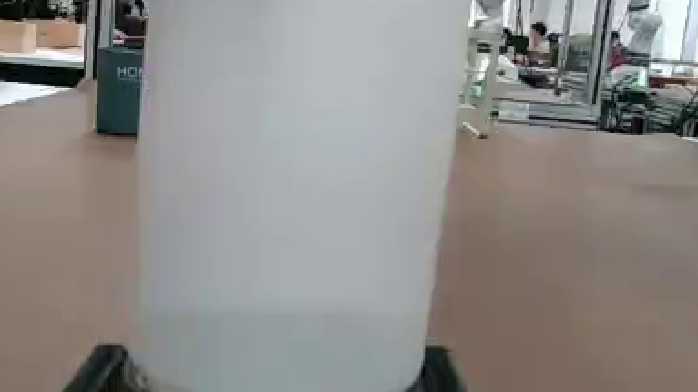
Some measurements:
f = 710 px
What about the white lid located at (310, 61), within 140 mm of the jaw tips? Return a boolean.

true

